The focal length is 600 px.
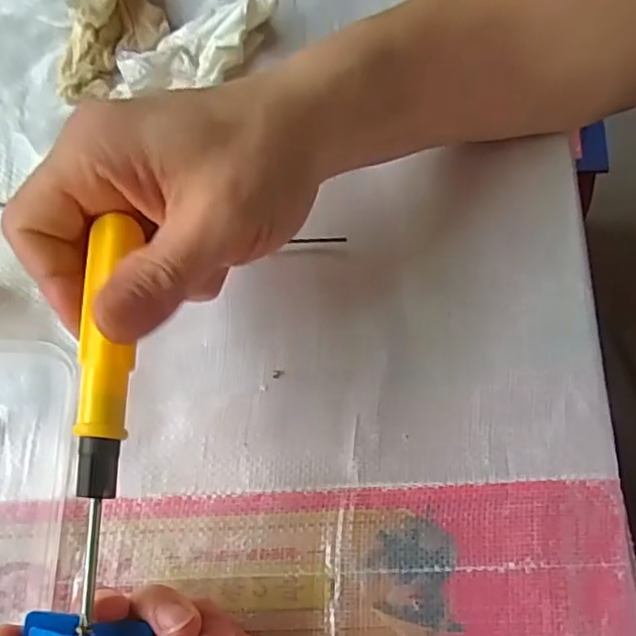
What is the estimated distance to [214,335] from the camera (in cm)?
30.1

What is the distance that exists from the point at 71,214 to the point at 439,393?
16.5cm

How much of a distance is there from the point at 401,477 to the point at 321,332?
81 millimetres

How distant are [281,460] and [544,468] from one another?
0.387 feet

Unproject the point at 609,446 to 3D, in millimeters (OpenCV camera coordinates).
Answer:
(132, 59, 261)

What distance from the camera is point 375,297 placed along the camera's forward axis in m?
0.304

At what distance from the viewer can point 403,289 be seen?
305mm

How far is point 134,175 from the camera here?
0.734 feet

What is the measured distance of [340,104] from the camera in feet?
0.825

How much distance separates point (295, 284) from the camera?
30.8 centimetres

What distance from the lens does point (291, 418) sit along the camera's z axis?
0.920 ft

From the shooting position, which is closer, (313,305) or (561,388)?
(561,388)

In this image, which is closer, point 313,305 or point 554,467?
point 554,467

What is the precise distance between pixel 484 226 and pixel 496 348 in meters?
0.065

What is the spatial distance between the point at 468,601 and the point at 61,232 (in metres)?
0.210

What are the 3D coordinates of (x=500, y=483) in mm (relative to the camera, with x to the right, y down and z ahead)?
(81, 74, 253)

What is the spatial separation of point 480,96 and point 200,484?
20.9cm

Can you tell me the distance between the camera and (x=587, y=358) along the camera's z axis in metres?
0.279

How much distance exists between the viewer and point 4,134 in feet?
1.206

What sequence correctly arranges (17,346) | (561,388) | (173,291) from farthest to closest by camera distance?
(17,346), (561,388), (173,291)

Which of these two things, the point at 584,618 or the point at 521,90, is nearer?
the point at 584,618

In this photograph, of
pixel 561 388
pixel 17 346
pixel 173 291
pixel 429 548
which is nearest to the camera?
pixel 173 291

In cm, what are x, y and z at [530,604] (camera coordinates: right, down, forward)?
(9.0, 12.0, 22.9)
